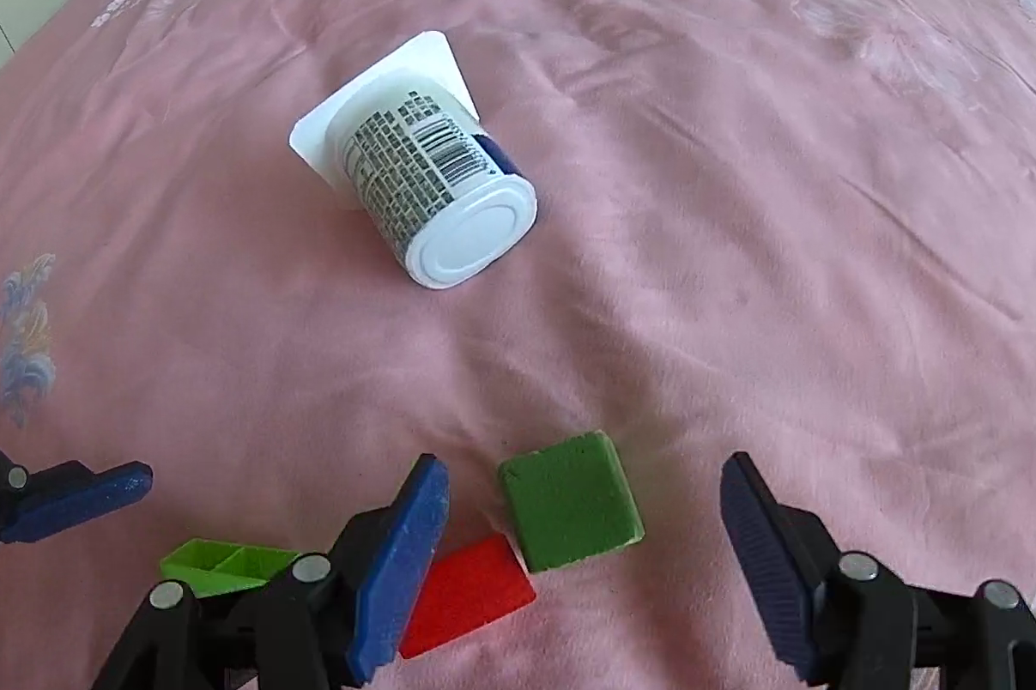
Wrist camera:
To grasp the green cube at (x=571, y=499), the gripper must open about twenty-nine millimetres.
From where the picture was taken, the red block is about one hundred twenty millimetres away.
